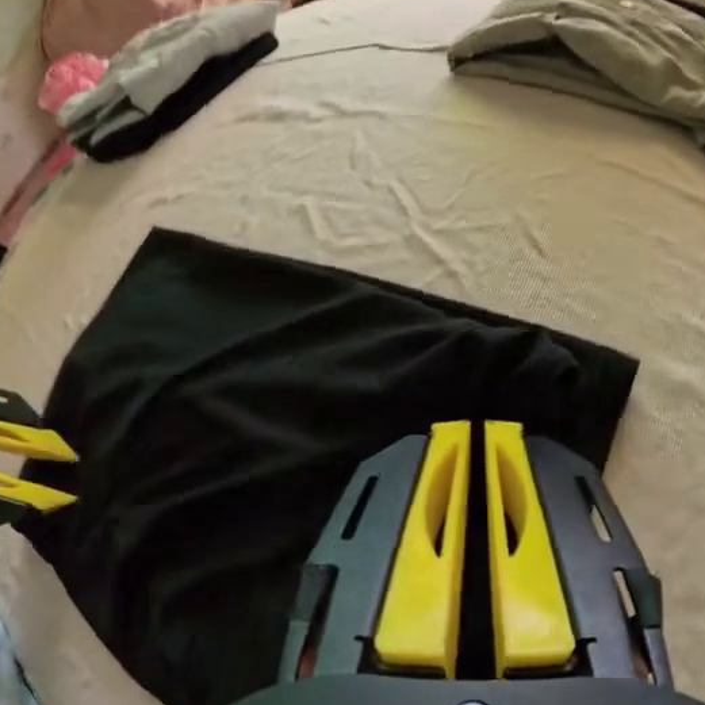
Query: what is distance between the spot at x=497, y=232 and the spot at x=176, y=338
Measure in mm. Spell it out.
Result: Two hundred thirty-two millimetres.
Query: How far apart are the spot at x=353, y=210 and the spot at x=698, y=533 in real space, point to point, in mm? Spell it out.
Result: Three hundred four millimetres.
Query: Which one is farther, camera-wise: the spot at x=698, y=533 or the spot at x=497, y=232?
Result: The spot at x=497, y=232.
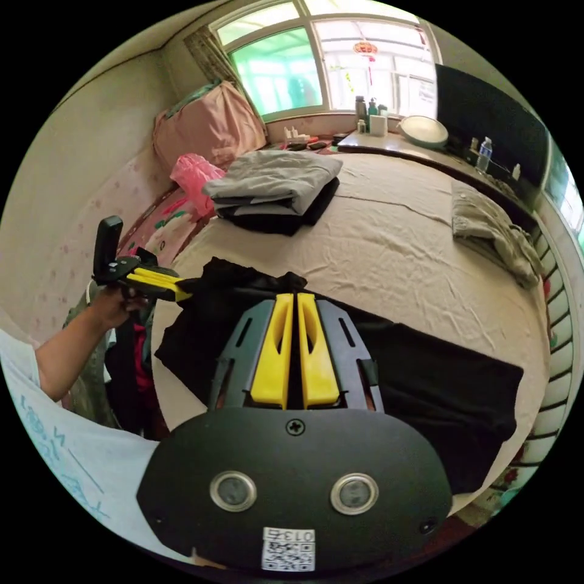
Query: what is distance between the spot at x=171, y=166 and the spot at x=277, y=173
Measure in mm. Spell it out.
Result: Two thousand twelve millimetres.
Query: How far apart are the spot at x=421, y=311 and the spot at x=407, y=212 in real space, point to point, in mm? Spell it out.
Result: Three hundred six millimetres.
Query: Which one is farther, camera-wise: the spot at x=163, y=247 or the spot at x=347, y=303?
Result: The spot at x=163, y=247.
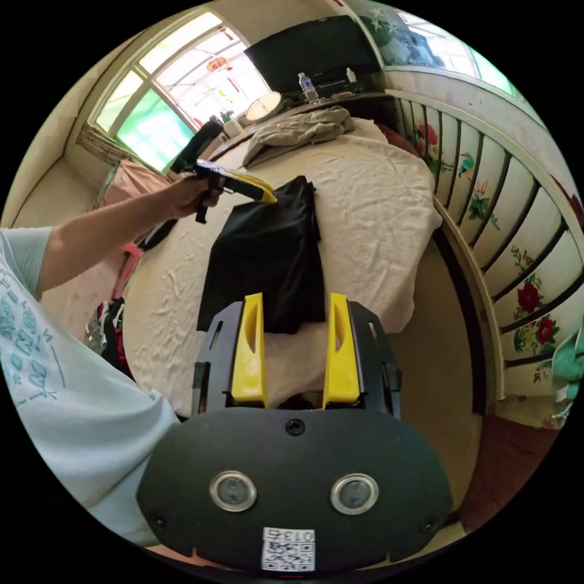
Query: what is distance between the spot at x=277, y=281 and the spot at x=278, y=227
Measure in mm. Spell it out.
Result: Ninety-four millimetres.
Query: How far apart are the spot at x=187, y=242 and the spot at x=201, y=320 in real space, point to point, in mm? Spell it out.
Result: Three hundred forty-four millimetres.
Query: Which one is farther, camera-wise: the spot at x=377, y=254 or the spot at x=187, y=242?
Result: The spot at x=187, y=242.
